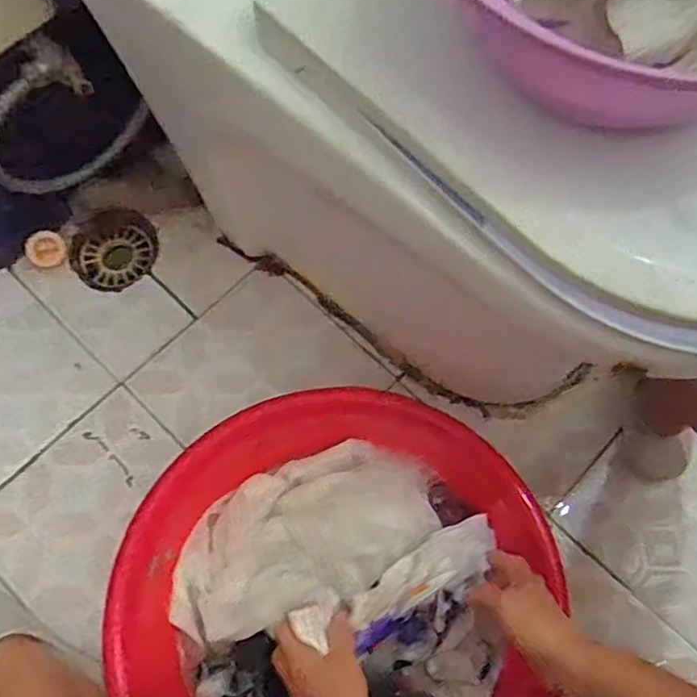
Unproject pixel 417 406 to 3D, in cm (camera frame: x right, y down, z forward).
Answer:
(6.9, 5.7, 62.9)

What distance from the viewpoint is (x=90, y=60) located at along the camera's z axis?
849 millimetres

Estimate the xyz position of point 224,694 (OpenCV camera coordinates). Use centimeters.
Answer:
(-12.4, 34.7, 63.0)

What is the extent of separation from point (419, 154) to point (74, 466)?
58.9 cm

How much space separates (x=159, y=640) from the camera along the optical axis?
0.60 metres

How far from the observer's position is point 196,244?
893 millimetres

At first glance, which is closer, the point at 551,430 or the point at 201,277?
the point at 551,430

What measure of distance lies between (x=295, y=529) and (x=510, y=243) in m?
0.39

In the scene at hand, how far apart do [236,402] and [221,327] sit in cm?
10.3

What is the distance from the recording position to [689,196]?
378 mm

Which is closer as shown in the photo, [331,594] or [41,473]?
[331,594]

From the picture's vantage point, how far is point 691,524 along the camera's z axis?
0.72 meters

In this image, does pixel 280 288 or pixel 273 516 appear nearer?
pixel 273 516

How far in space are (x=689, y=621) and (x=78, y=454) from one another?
2.436 ft

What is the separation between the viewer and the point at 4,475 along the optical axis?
2.585 ft

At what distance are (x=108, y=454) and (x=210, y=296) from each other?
9.16 inches

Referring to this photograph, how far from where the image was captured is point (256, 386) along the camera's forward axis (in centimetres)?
78.5

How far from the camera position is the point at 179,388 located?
81.0 centimetres

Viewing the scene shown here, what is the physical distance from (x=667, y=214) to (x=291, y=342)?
0.50 metres

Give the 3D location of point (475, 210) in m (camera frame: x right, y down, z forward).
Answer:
(0.080, -0.086, 0.402)

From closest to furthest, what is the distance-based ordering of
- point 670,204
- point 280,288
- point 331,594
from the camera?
point 670,204 < point 331,594 < point 280,288

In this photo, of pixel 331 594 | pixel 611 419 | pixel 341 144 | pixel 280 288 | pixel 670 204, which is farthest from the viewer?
pixel 280 288

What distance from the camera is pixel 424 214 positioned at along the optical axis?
1.453 ft
